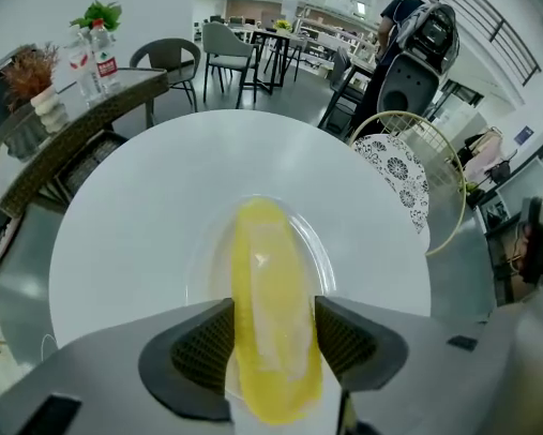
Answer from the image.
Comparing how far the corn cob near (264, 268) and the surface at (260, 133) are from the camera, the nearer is the corn cob near (264, 268).
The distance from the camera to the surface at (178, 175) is 18.2 centimetres.
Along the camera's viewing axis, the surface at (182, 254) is 14.2 centimetres out.
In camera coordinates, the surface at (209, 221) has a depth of 16.5 centimetres.
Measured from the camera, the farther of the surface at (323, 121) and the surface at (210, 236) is the surface at (323, 121).
